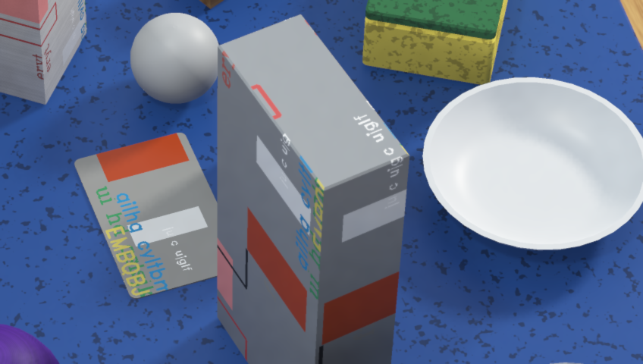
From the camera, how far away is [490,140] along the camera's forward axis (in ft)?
3.82

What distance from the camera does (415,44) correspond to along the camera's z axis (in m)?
1.18

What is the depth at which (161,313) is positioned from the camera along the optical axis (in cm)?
109.9

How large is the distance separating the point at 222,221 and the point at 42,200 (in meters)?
0.13

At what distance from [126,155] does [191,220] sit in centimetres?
4.9

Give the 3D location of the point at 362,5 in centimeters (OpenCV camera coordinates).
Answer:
(2.0, -8.6, 122.5)

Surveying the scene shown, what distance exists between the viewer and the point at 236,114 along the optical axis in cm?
97.6

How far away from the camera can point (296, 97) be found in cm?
95.0

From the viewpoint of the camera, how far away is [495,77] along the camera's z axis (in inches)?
47.12

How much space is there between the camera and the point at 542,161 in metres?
1.16

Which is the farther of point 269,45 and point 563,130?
point 563,130

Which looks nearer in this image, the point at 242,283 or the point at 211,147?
the point at 242,283

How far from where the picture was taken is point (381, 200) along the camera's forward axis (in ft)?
3.10

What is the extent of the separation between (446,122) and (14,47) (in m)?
0.20

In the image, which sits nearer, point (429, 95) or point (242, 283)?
point (242, 283)

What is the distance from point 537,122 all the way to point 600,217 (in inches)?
2.47

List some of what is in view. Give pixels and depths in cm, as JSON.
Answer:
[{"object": "box", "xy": [305, 205], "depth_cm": 94.4}, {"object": "card", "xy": [154, 213], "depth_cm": 113.4}]

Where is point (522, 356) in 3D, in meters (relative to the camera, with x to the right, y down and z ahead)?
(0.087, 0.076, 1.090)
